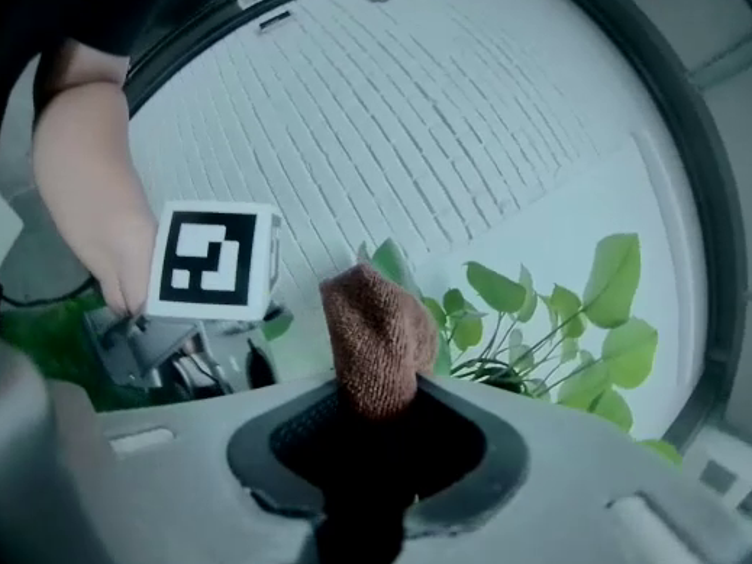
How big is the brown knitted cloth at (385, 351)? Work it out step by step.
Actual size ≈ 6.9 cm
Edges: (369, 262), (398, 415)
Apparent size = √((398 − 369)² + (415 − 262)²) = 156 px
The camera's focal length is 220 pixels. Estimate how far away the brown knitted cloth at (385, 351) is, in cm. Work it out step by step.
Distance from the camera = focal length × actual size / apparent size = 220 × 6.9 / 156 = 9.7 cm
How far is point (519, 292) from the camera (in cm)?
29.8
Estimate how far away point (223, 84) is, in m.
0.606
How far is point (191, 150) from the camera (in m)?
0.603
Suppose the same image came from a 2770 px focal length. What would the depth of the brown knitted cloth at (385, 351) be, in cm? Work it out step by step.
Distance from the camera = focal length × actual size / apparent size = 2770 × 6.9 / 156 = 122.5 cm
